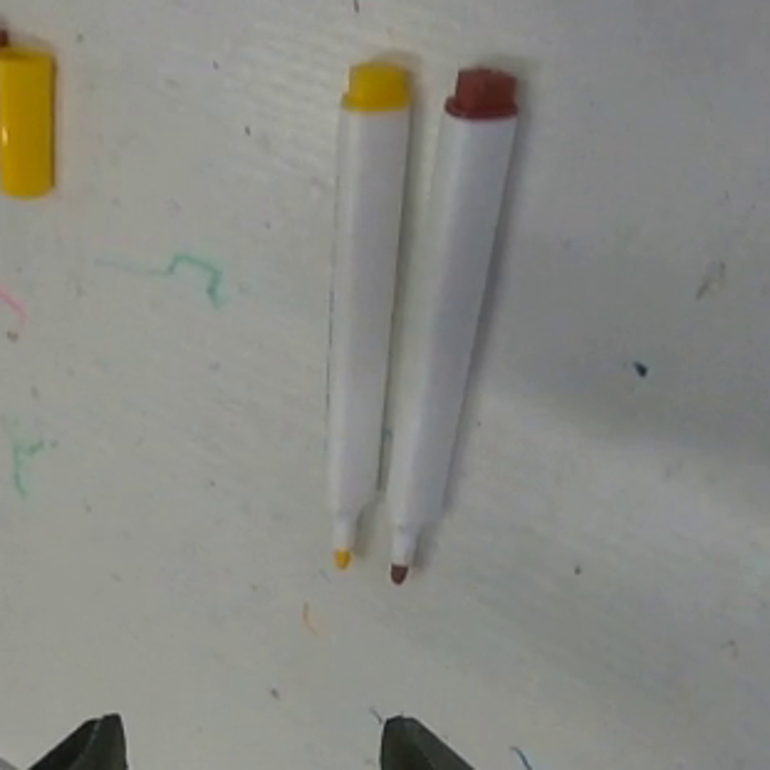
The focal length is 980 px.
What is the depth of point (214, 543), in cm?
26.4
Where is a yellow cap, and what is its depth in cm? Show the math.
Location: (23, 73)
Edge pixels: (23, 48), (23, 196)
Size in the image = 196 - 48 = 148 px
True size ≈ 3.1 cm
Depth = focal length * true size / size in the image = 980 * 3.1 / 148 = 20.5 cm
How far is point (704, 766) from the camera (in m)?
0.22
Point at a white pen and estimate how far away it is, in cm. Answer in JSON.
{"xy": [456, 238], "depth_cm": 18.3}
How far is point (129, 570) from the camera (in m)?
0.29
